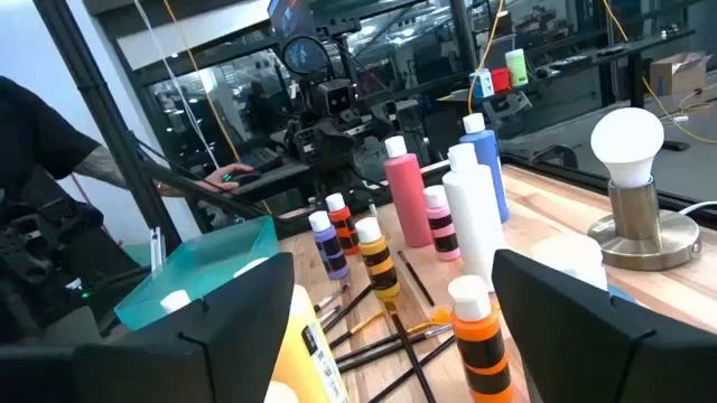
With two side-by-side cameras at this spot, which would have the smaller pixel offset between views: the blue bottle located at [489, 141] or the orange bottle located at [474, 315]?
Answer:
the blue bottle
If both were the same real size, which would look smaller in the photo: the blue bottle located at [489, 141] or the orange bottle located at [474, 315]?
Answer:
the blue bottle
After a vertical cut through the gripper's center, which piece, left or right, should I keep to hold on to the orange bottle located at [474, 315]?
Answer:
right
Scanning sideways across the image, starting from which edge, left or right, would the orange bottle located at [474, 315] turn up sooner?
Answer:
right
